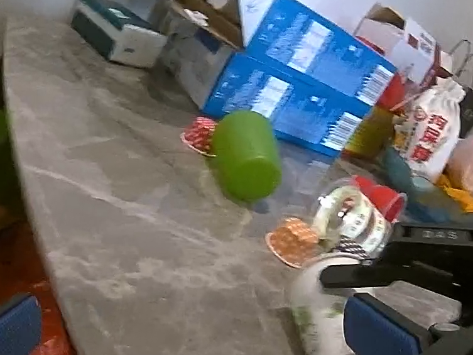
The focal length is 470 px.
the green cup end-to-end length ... 10.2 centimeters
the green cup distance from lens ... 46.5 centimeters
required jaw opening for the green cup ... 6.9 centimeters
